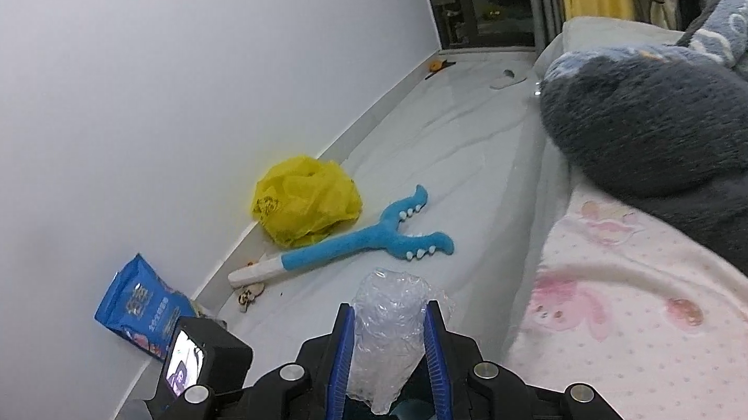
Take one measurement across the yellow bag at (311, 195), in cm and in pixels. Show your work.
Real size ≈ 30.8 cm
Opposite edges: (261, 224), (346, 175)
Apparent size = √((346 − 261)² + (224 − 175)²) = 98 px
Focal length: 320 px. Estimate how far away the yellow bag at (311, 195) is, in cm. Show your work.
Distance = focal length × real size ÷ apparent size = 320 × 30.8 ÷ 98 = 100.6 cm
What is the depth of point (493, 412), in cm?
6.2
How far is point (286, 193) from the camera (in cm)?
96.2
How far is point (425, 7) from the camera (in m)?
1.79
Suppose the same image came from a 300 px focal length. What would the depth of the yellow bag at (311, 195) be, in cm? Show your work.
Distance = focal length × real size ÷ apparent size = 300 × 30.8 ÷ 98 = 94.3 cm
